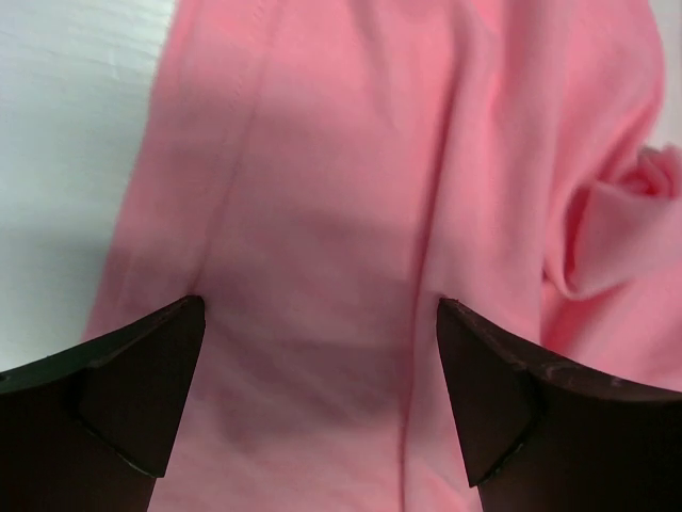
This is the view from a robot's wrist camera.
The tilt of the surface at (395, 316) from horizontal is 2 deg.
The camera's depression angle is 70 deg.
